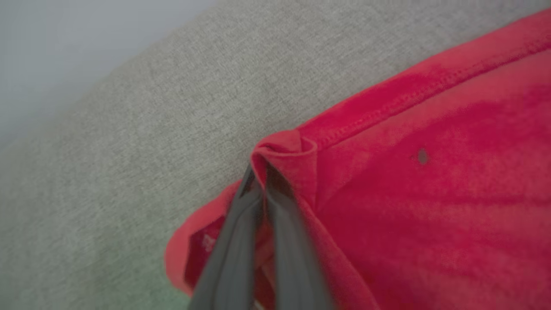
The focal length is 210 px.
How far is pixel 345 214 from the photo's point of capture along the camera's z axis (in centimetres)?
8.6

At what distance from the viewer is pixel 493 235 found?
76mm

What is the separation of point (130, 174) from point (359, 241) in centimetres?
10.9

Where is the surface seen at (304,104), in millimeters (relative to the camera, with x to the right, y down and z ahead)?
(14, -21, 101)

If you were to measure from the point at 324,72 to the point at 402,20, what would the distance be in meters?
0.05

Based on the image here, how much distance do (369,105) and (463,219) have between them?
0.191 feet

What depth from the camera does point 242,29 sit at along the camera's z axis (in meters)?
0.12

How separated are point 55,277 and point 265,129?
12.2cm

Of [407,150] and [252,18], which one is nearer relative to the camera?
[407,150]

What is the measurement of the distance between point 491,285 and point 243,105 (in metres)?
0.12

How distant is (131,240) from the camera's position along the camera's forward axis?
0.09m

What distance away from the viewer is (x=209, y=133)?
0.10 meters

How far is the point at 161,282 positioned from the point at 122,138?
7.4cm

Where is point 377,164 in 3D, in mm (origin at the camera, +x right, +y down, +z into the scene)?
(43, 7, 87)

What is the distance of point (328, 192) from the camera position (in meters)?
0.09

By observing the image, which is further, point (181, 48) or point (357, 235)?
point (181, 48)

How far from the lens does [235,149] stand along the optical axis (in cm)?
9.9

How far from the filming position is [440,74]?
93 mm

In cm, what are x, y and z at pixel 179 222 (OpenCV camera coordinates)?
(-4.2, 3.3, 9.3)

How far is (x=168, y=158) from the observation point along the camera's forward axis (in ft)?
0.34

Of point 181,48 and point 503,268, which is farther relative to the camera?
point 181,48
